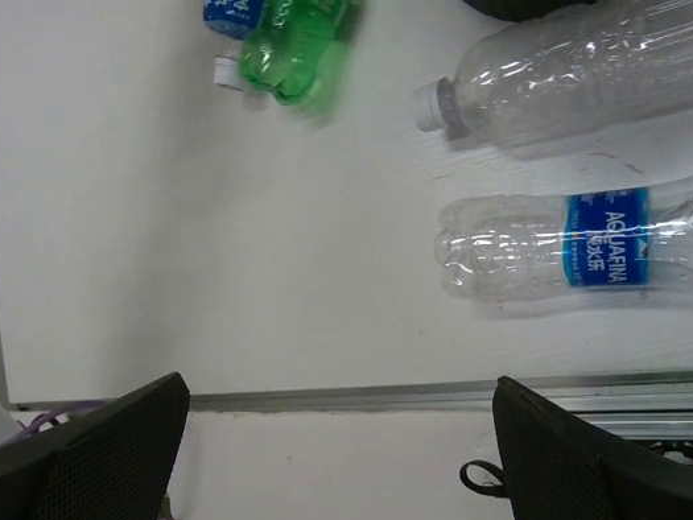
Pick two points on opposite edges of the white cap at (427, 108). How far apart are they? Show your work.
Actual span ≈ 2.8 cm
Edge pixels: (422, 88), (432, 129)
Span in the image = √((432 − 422)² + (129 − 88)²) = 42 px
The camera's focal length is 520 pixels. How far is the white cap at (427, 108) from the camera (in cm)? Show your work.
Distance from the camera = focal length × actual span ÷ span in the image = 520 × 2.8 ÷ 42 = 34.7 cm
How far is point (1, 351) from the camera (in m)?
0.801
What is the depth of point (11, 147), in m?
0.733
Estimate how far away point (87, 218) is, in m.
0.644
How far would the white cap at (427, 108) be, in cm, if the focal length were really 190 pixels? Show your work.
Distance from the camera = focal length × actual span ÷ span in the image = 190 × 2.8 ÷ 42 = 12.7 cm
